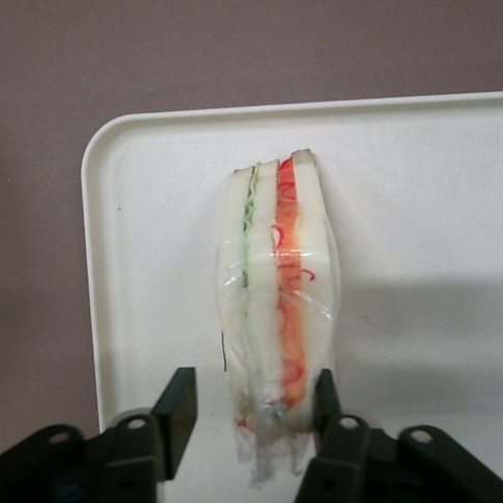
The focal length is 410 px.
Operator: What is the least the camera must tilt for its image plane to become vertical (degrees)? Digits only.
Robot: 77
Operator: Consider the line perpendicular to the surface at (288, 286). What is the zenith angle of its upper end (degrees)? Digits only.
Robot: 38
